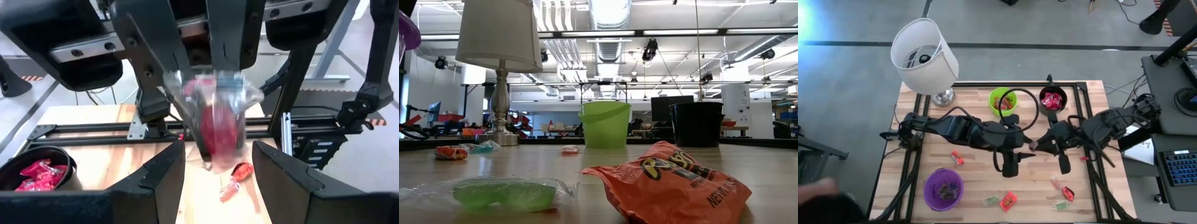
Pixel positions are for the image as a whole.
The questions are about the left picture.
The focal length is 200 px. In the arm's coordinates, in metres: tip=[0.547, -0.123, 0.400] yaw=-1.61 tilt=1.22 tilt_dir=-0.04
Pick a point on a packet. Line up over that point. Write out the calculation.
Packet: pixel (218, 121)
Going straight down, the gripper lands at: (220, 148)
Gap right in the picture ≈ -0.004 m
Gap up in the picture ≈ -0.017 m (measured in the arm's xy plane; from this camera angle, the point appears above the landing spot)
Picture right, in the arm's axes = (cos(yaw), sin(yaw)) = (cos(-1.61), sin(-1.61)) = (-0.039, -0.999)
Picture up, in the arm's axes = (-sin(yaw), cos(yaw)) = (0.999, -0.039)
Move = gap right × picture right + gap up × picture up = -0.004 × (-0.039, -0.999) + (-0.017) × (0.999, -0.039) = (-0.017, 0.005) m
New position = tip + move = (0.547, -0.123) + (-0.017, 0.005) = (0.530, -0.118) m
Length of the move = √((-0.017)² + 0.005²) = 0.018 m
Already lined up (within 0.02 m)? 0.018 < 0.02, so yes
